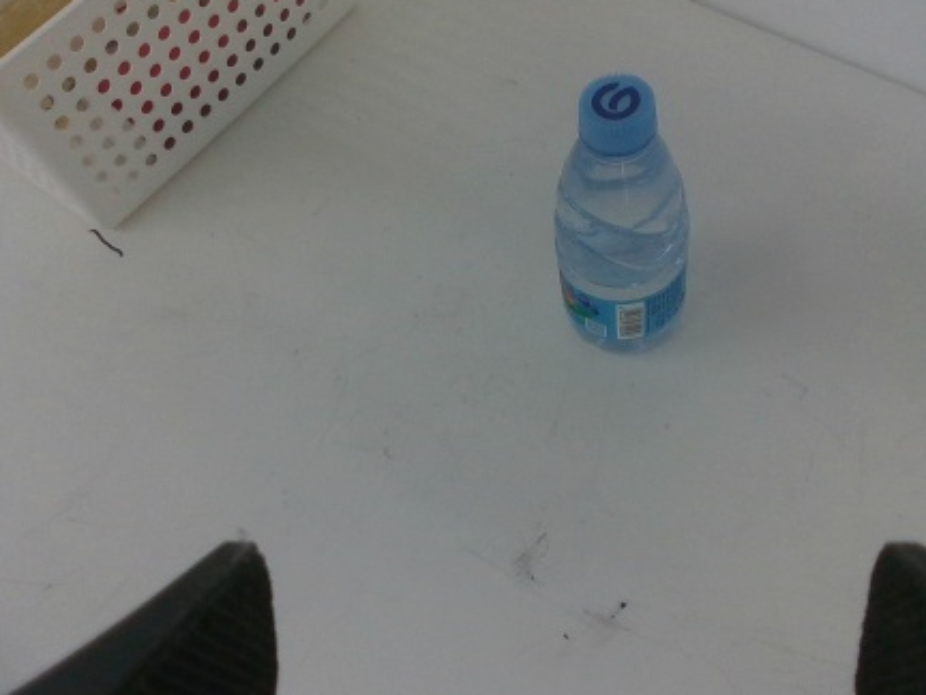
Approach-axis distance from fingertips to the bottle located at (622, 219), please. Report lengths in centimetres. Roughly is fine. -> 33 cm
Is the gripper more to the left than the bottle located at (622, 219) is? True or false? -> true
